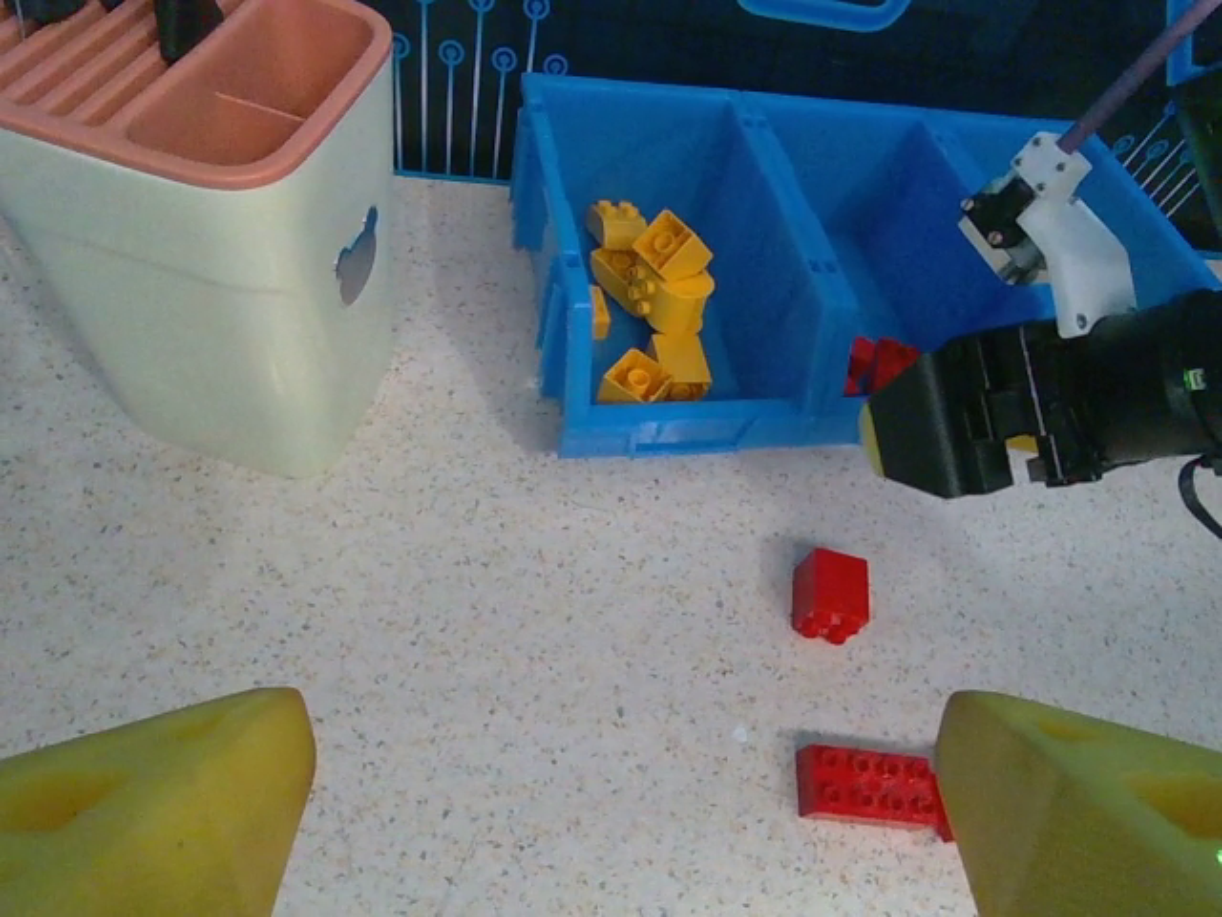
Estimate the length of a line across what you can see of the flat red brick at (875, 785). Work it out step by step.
True size ≈ 3.5 cm
Endpoints: (869, 822), (882, 751)
Size in the image = √((882 - 869)² + (822 - 751)²) = 72 px
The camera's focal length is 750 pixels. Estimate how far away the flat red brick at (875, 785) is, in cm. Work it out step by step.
Distance from the camera = focal length × true size / size in the image = 750 × 3.5 / 72 = 36.5 cm
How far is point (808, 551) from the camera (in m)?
0.451
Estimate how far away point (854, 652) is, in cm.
42.0
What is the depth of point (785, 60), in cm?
55.0
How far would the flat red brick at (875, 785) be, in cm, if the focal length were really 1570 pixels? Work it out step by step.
Distance from the camera = focal length × true size / size in the image = 1570 × 3.5 / 72 = 76.3 cm
